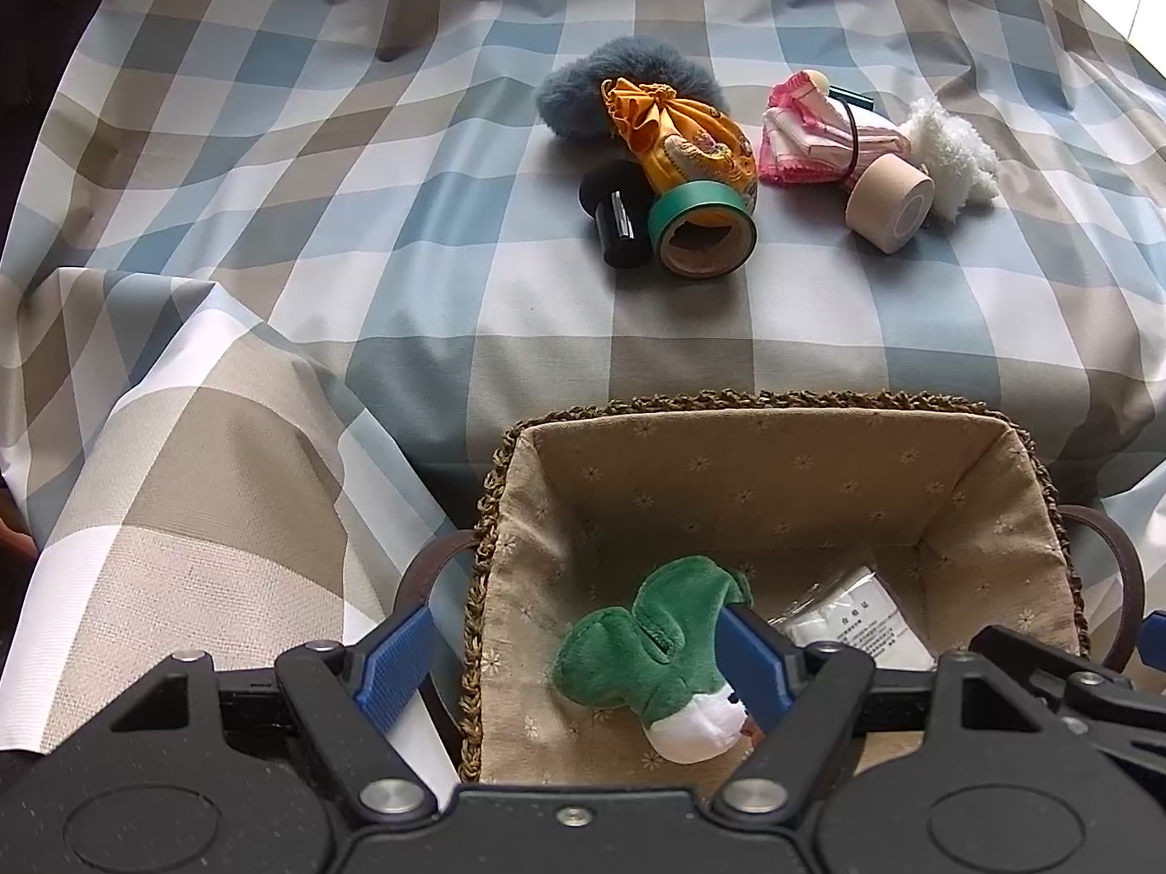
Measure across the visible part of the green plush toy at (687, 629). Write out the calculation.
True size ≈ 6.9 cm
Edge pixels: (636, 714), (724, 570)
Apparent size = √((724 - 636)² + (714 - 570)²) = 169 px
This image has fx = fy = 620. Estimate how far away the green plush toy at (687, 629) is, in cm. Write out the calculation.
Distance from the camera = focal length · true size / apparent size = 620 · 6.9 / 169 = 25.3 cm
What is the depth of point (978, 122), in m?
0.34
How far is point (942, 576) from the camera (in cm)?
26.2
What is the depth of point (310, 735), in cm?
6.9
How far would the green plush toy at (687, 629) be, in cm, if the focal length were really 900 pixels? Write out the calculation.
Distance from the camera = focal length · true size / apparent size = 900 · 6.9 / 169 = 36.7 cm
